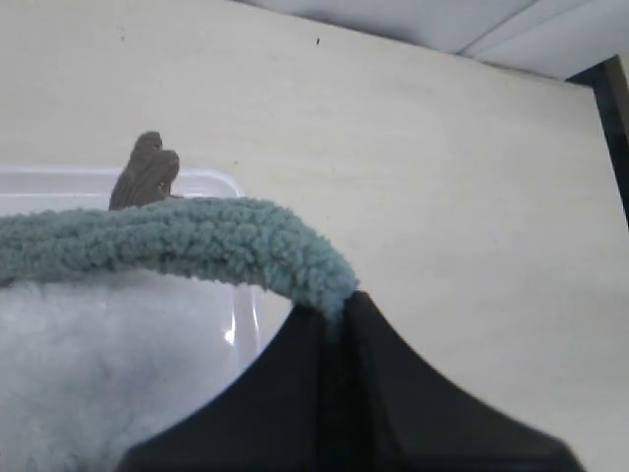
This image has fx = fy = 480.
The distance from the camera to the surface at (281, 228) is 0.117 m.
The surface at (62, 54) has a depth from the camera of 0.372 m.
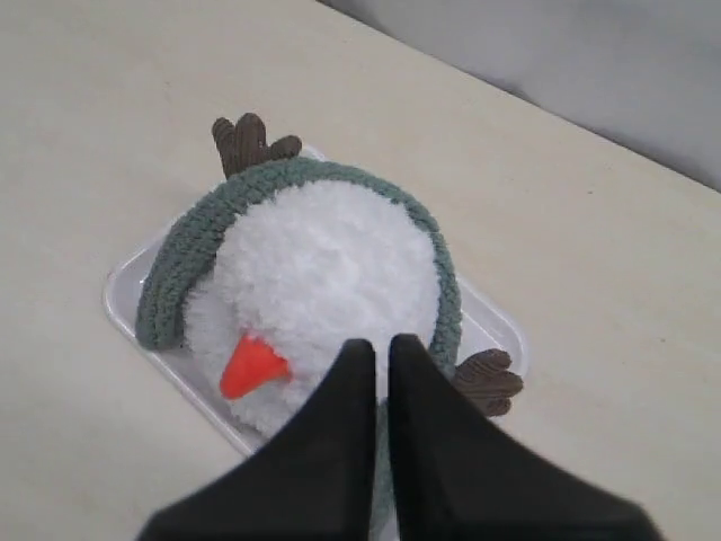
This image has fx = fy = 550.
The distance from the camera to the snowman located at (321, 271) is 0.219 m.
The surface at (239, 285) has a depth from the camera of 0.229 m.
